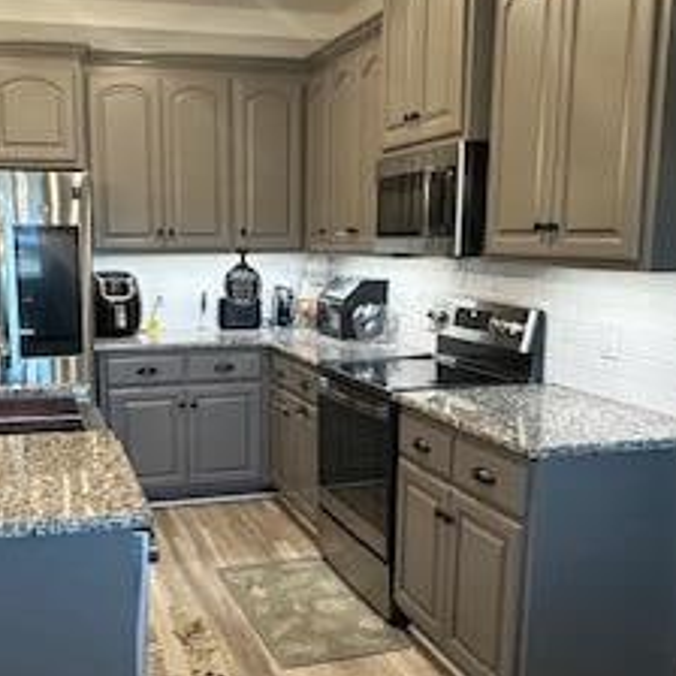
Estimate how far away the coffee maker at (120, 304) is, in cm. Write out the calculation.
Edge pixels: (117, 270), (117, 339)
Real size: about 38.5 cm
Size in pixels = 339 - 270 = 69 px
Focal length: about 820 px
Distance from the camera = focal length * real size / size in pixels = 820 * 38.5 / 69 = 457.5 cm
